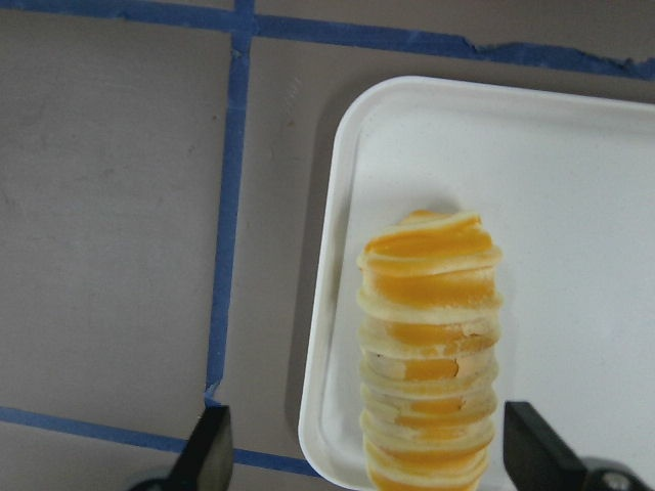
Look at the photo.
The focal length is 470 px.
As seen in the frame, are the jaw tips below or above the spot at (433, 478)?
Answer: The jaw tips appear above the spot at (433, 478) in the frame.
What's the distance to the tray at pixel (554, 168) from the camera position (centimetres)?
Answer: Maybe 22.5 centimeters.
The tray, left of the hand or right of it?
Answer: I'm going with right.
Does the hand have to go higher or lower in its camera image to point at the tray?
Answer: Needs to go up.
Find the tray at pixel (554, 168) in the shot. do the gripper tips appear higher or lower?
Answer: The gripper tips are lower in the shot.
